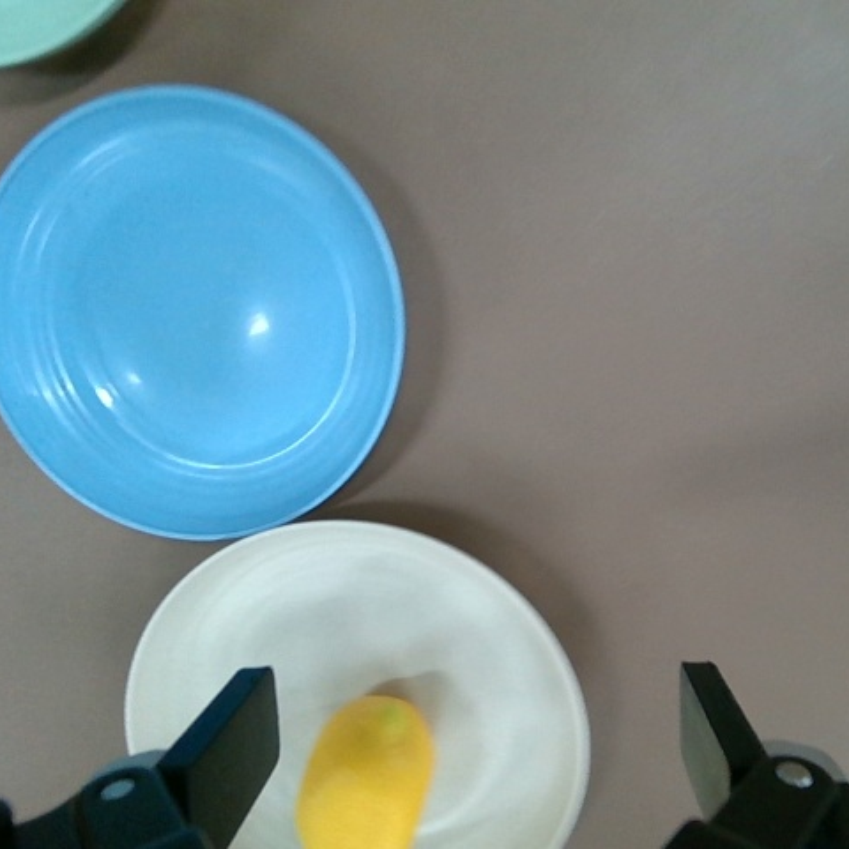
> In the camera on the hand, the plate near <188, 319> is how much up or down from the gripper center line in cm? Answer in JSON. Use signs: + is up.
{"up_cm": 9.2}
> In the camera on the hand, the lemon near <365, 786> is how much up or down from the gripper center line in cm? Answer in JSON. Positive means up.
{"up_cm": -10.8}
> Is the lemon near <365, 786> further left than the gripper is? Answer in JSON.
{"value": true}
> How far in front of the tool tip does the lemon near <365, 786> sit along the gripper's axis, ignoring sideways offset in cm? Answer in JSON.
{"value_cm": 11.5}
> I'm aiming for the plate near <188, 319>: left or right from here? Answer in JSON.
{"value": "left"}
